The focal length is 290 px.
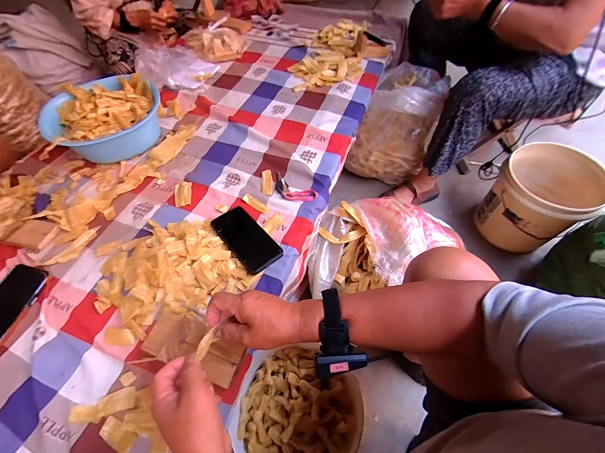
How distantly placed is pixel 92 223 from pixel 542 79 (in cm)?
109.8

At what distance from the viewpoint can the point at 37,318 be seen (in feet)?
1.701

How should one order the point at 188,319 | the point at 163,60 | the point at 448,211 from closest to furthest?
the point at 188,319 → the point at 163,60 → the point at 448,211

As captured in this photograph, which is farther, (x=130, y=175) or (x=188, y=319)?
(x=130, y=175)

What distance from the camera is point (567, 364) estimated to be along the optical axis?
28.7cm

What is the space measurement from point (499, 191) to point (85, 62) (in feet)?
5.394

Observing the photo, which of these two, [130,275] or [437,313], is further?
[130,275]

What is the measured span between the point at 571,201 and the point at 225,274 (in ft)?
3.452

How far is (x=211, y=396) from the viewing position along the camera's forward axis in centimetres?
34.5

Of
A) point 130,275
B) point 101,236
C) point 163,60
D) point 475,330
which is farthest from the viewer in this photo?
point 163,60

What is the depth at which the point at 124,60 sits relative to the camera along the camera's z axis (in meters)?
1.037

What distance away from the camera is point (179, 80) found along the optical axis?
866mm

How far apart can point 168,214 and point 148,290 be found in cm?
18.1

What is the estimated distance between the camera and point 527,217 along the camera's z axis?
0.800 meters

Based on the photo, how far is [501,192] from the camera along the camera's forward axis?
80.8 cm

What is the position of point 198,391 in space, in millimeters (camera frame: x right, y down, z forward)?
(-121, 192, 337)

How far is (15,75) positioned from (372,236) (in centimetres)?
135.7

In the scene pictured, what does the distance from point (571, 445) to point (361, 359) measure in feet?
0.681

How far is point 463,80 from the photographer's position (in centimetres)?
67.9

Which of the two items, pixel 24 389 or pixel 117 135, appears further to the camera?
pixel 117 135

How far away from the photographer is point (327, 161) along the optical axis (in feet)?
2.268

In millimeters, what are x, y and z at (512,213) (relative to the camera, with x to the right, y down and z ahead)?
(593, -37, 819)

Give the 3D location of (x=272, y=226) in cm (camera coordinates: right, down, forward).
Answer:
(-6.4, 0.1, 61.1)
